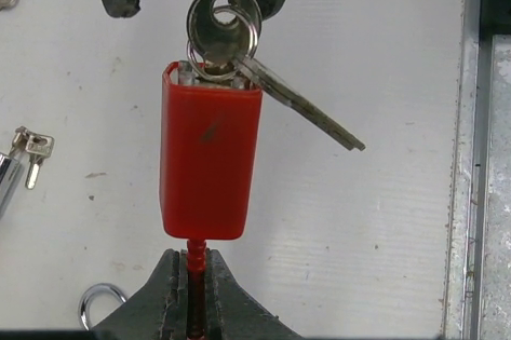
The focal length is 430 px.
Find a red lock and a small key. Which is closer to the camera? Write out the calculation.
Red lock: pixel (210, 119), depth ≈ 7.6 cm
Small key: pixel (39, 145), depth ≈ 30.9 cm
Comparison: 7.6 < 30.9
Answer: red lock
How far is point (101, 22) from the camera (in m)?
0.33
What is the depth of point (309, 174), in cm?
27.6
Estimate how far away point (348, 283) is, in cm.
25.8
